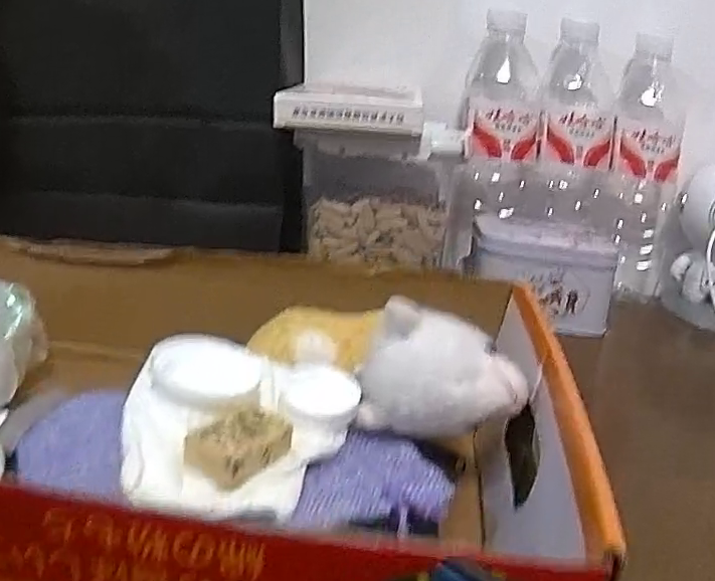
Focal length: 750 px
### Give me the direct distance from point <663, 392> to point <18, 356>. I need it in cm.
38.1 centimetres

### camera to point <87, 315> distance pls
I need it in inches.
15.8 inches

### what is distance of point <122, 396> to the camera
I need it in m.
0.277 metres

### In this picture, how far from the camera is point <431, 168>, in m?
0.507 metres

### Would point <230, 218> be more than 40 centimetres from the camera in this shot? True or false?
true

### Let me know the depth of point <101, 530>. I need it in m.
0.172 metres

